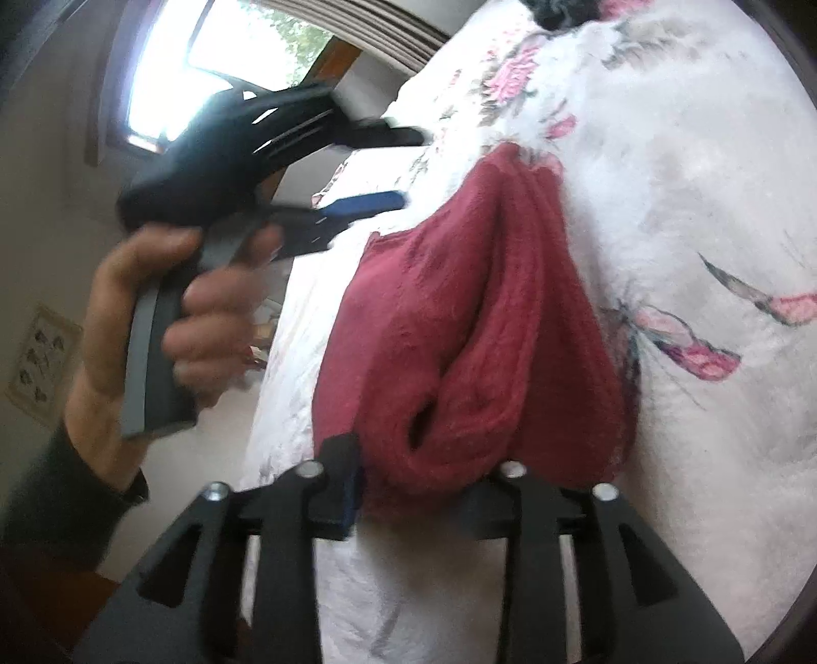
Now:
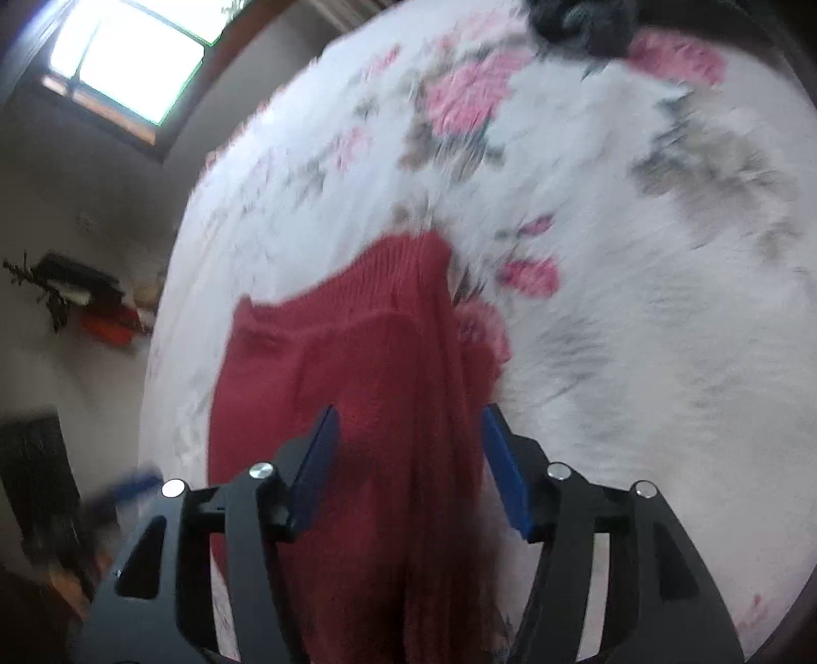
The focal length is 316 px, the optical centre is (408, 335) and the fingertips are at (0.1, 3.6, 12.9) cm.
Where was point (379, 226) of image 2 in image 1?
[473, 161]
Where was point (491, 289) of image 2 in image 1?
[544, 145]
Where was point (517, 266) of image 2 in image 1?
[554, 127]
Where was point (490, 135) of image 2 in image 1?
[528, 87]
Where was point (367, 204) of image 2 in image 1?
[463, 157]
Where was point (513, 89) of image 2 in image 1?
[537, 61]
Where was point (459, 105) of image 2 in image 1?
[509, 83]
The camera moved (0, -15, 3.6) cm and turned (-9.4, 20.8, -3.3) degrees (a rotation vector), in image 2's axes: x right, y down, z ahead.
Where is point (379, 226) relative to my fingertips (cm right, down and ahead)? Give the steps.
Match in image 1: (473, 161)
Lens distortion: too large to triangulate
Estimated depth ≈ 23.9 cm
Right of the camera ≈ -2.3 cm
Down from the camera ≈ -8.7 cm
Offset = (right, down, depth) - fingertips = (-2.3, -8.7, 23.9) - (0.1, 3.6, 12.9) = (-2.4, -12.3, 11.0) cm
Would closing now pinch that exact spot? no
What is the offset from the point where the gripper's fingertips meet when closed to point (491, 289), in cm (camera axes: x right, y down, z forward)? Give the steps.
Match in image 1: (544, 145)
Lens distortion: too large to triangulate
Estimated depth ≈ 15.6 cm
Right of the camera = (x - centre x) × depth / focal length = (491 - 408) × 15.6 / 316 = 4.1 cm
Down from the camera = (y - centre y) × depth / focal length = (289 - 335) × 15.6 / 316 = -2.3 cm
Offset = (right, down, depth) - fingertips = (4.1, -2.3, 15.6) - (0.1, 3.6, 12.9) = (4.0, -5.9, 2.7) cm
Would closing now pinch that exact spot? no
